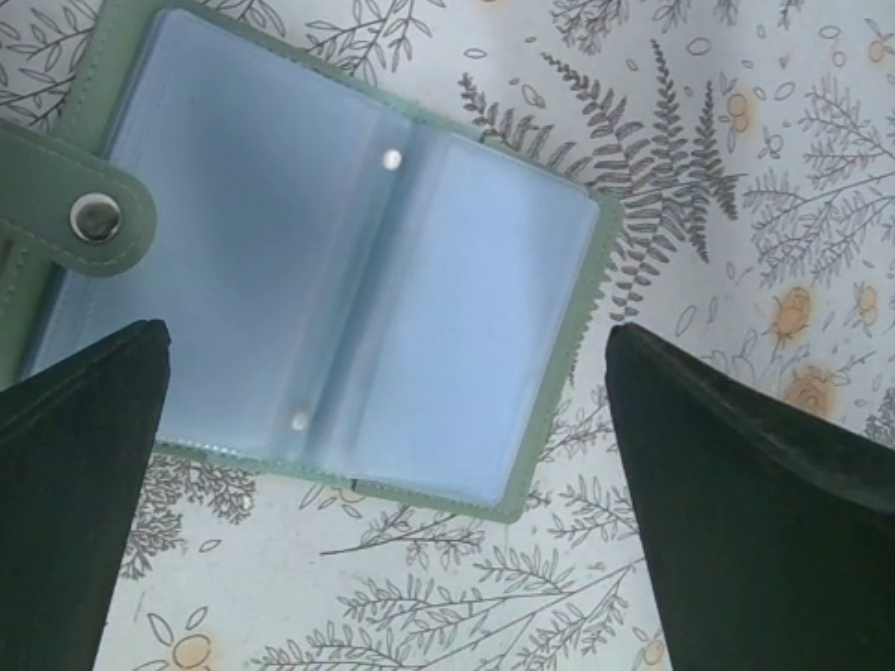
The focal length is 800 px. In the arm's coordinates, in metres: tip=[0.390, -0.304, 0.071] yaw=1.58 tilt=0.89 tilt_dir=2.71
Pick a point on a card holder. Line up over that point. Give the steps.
Card holder: pixel (365, 263)
Spot straight below the gripper: (282, 291)
Offset right in the image ≈ 0.023 m
Offset up in the image ≈ 0.006 m
Image right, in the arm's axes = (cos(yaw), sin(yaw)) = (cos(1.58), sin(1.58)) = (-0.009, 1.000)
Image up, in the arm's axes = (-sin(yaw), cos(yaw)) = (-1.000, -0.009)
Move = offset right × image right + offset up × image up = 0.023 × (-0.009, 1.000) + 0.006 × (-1.000, -0.009) = (-0.006, 0.023) m
New position = tip + move = (0.390, -0.304) + (-0.006, 0.023) = (0.384, -0.281) m
Distance to move = √((-0.006)² + 0.023²) = 0.024 m
Lined up before the move (within 0.02 m)? 0.024 ≥ 0.02, so no
